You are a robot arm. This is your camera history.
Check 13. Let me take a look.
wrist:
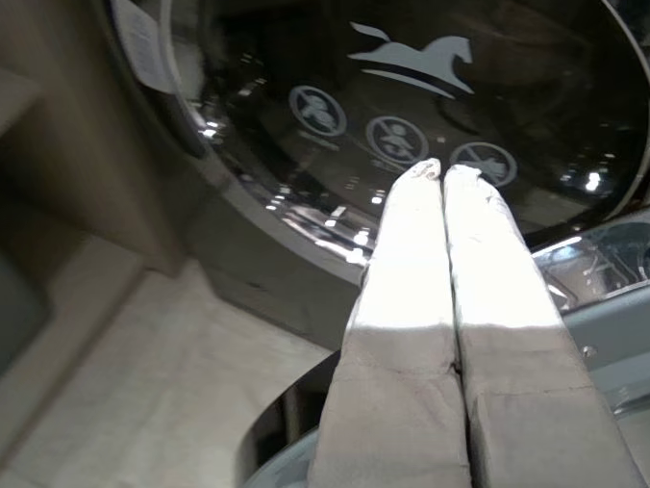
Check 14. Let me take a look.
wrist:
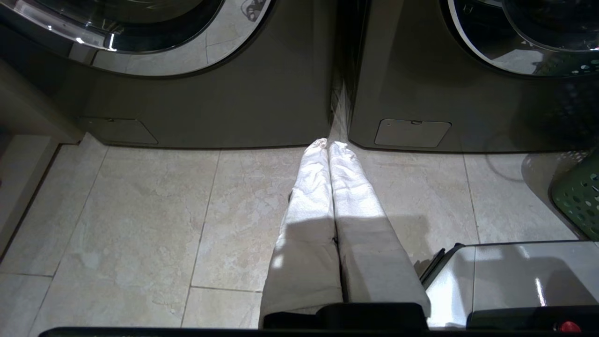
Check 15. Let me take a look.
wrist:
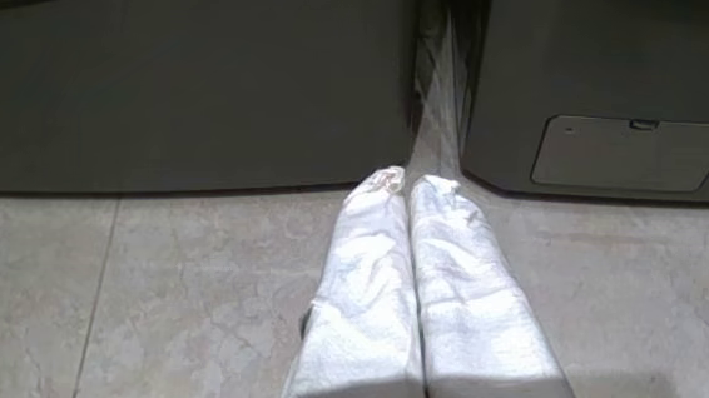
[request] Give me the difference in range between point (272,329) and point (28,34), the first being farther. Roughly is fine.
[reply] ~0.15 metres
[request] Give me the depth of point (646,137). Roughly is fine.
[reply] ~0.75 metres
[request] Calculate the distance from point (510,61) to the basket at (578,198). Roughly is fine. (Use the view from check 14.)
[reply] ~0.39 metres
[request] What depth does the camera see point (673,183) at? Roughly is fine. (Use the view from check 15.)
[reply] ~0.81 metres
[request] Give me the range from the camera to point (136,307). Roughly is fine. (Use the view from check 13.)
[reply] ~1.16 metres
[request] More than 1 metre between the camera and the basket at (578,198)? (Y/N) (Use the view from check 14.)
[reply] N
